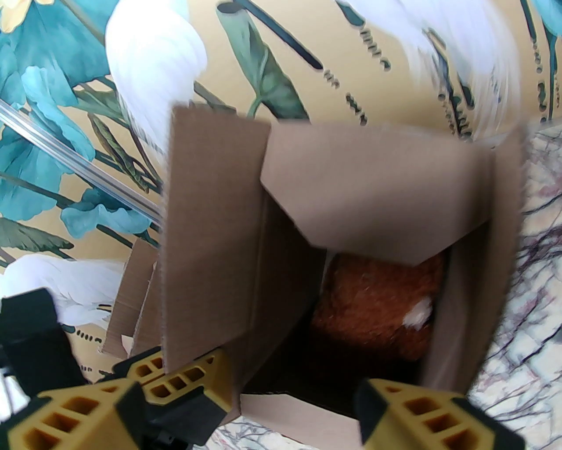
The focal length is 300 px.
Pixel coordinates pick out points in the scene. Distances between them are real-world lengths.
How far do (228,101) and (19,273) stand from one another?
2.010ft

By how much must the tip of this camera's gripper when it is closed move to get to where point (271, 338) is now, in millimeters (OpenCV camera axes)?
(12, 36, 128)

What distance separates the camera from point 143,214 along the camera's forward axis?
82.1 centimetres

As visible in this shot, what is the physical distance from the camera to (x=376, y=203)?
5.20 inches

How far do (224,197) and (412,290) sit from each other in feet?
0.51

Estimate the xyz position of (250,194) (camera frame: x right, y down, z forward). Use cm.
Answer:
(-0.1, -1.9, 16.7)

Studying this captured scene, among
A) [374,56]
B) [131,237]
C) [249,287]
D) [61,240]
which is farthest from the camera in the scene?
[131,237]

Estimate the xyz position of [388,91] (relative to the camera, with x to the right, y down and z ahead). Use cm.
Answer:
(20.7, -20.7, 37.6)

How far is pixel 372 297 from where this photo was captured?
209 millimetres

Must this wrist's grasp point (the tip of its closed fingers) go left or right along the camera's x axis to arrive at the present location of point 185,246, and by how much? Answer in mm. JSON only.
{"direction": "left", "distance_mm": 35}

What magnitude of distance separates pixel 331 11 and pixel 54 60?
50.7 cm

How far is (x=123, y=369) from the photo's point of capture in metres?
0.15

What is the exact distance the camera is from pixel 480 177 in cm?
10.6

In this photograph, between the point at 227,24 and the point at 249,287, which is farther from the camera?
the point at 227,24

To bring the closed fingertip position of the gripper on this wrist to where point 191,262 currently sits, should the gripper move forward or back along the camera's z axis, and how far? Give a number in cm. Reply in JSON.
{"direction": "forward", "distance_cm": 5.6}

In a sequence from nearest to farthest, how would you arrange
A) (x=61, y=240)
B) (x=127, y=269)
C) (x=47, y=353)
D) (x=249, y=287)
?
(x=47, y=353)
(x=249, y=287)
(x=127, y=269)
(x=61, y=240)

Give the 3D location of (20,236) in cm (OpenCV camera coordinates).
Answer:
(-56.6, 2.1, 54.2)

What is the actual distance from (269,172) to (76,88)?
1.781ft

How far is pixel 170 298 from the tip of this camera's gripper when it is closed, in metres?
0.07

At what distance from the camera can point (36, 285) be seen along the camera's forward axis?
1.809 ft

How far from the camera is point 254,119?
0.507 feet

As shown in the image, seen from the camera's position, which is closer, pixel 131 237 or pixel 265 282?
pixel 265 282

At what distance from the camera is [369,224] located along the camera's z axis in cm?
13.3

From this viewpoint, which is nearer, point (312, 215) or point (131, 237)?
point (312, 215)

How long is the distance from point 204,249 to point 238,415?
0.518 feet

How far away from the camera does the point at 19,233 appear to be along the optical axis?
54.0cm

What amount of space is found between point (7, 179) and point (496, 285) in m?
0.85
